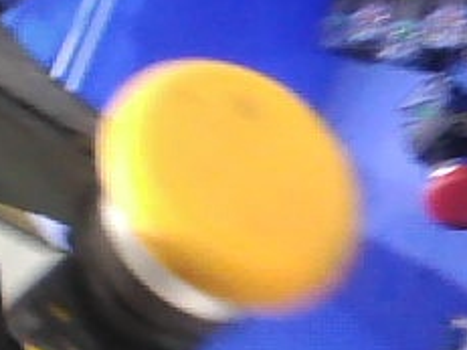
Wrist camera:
1. Measured side to side, is the yellow button at (x=229, y=181) larger than 2 centimetres?
(A) Yes
(B) No
A
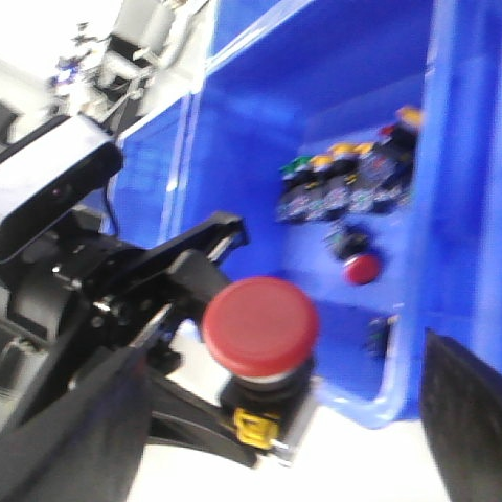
2. Measured side to side, is the red button at (x=261, y=321) larger than 6 centimetres?
(A) Yes
(B) No
B
